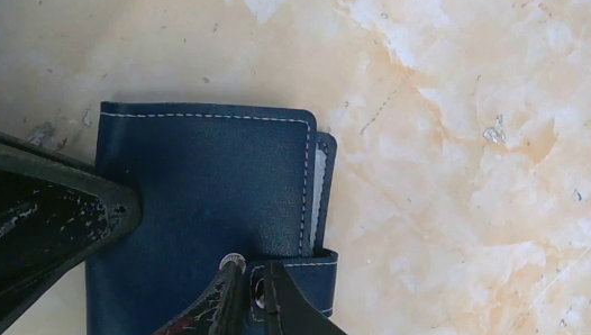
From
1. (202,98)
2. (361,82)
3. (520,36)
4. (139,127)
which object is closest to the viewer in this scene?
(139,127)

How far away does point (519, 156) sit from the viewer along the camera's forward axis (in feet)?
0.705

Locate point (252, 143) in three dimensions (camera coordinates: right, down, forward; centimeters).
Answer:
(-1.4, -0.7, 15.4)

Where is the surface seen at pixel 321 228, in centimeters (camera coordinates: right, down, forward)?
(0.9, 2.2, 17.3)

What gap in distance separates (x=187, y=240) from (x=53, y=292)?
0.048m

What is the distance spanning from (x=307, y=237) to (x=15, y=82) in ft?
0.341

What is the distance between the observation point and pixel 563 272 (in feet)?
0.756

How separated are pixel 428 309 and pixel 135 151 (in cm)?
13.8

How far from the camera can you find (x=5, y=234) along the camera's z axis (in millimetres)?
110

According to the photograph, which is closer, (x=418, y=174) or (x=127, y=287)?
(x=127, y=287)

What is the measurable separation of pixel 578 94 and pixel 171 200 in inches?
7.25

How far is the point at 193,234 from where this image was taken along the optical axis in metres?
0.153

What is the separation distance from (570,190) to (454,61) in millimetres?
86

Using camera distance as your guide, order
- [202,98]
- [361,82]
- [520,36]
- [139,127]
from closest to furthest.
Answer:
[139,127] → [202,98] → [361,82] → [520,36]

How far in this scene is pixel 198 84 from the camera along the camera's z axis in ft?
0.539

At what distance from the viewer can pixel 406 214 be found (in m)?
0.197

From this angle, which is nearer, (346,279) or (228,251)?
(228,251)

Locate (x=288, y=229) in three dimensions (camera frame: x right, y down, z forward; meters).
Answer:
(-0.003, 0.021, 0.161)

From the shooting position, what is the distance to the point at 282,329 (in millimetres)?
90

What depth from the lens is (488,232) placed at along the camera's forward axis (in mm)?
213

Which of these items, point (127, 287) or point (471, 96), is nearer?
point (127, 287)

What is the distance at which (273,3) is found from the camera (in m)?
0.171

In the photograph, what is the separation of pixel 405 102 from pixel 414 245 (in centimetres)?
5.8
